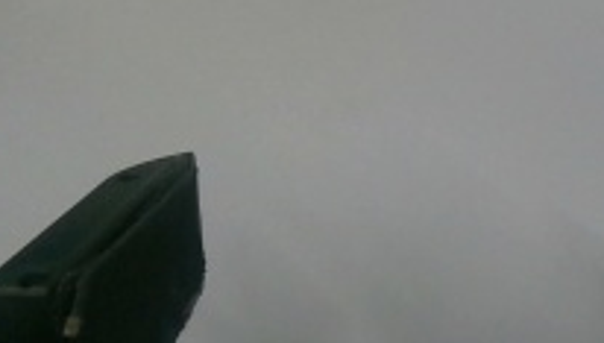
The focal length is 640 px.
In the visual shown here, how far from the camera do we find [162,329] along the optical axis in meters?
0.083

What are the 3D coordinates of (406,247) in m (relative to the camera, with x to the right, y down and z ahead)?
(0.026, 0.019, 0.159)

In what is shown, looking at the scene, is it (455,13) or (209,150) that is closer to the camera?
(209,150)

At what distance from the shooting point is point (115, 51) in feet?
0.719

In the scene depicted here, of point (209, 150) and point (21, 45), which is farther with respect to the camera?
point (21, 45)

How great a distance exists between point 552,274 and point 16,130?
6.12 inches

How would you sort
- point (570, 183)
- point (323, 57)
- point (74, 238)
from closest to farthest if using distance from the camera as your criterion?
point (74, 238), point (570, 183), point (323, 57)

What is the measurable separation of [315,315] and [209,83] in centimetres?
8.8

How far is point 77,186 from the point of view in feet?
0.596

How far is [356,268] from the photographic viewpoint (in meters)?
0.156

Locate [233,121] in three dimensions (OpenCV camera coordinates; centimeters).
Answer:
(-2.0, -1.5, 19.3)

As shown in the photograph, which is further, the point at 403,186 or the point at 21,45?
the point at 21,45

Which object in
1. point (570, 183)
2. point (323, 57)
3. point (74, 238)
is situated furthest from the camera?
point (323, 57)

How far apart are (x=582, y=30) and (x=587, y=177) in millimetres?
67

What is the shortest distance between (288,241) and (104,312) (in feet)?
0.308

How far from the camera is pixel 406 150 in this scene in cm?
17.9

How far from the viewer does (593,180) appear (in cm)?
16.6

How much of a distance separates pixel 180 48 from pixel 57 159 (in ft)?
0.179

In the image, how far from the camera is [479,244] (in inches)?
6.17

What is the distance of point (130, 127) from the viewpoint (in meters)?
0.195

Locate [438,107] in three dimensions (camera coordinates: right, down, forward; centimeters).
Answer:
(4.2, -2.0, 19.0)

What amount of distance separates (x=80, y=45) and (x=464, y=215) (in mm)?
140

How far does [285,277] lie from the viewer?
0.515ft
